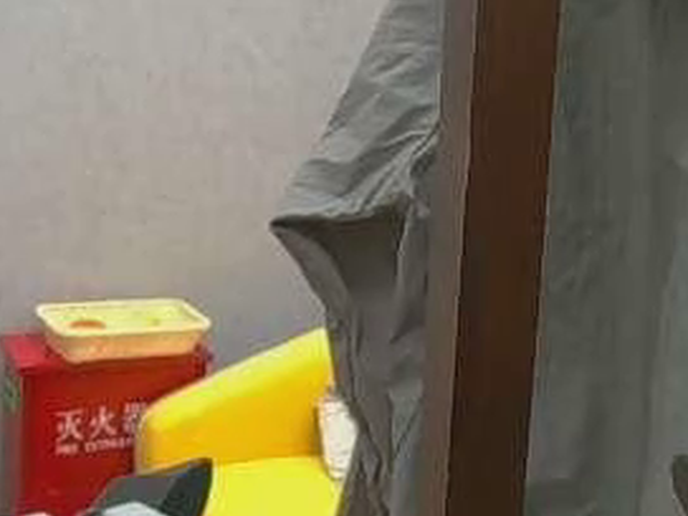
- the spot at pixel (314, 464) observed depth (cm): 170
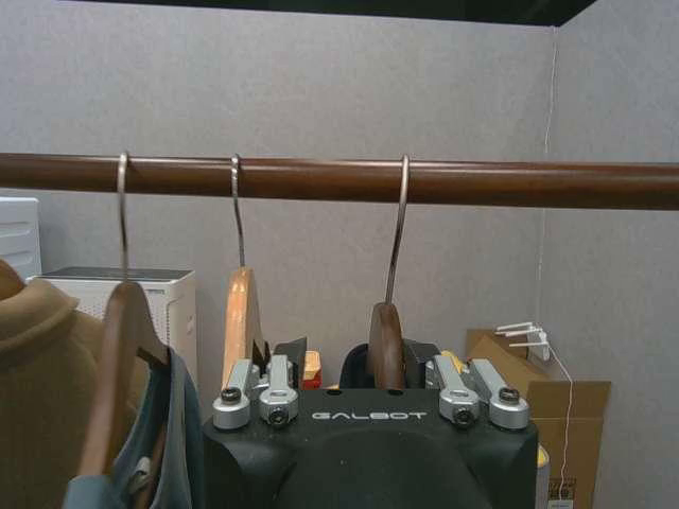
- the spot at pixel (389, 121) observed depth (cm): 141
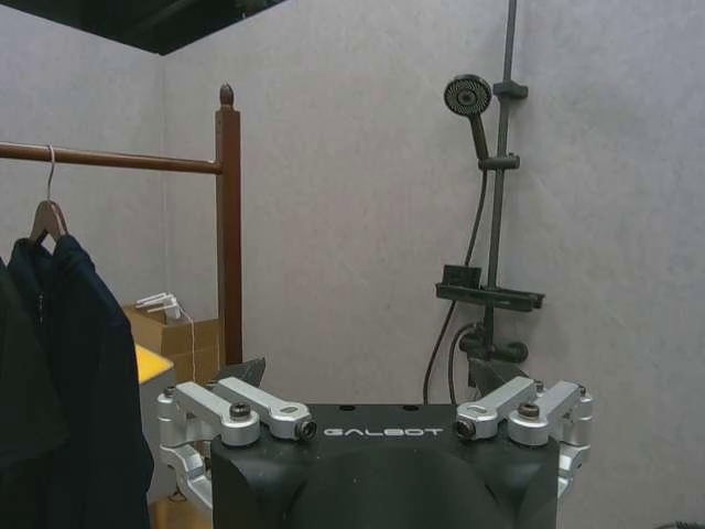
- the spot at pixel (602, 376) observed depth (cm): 111
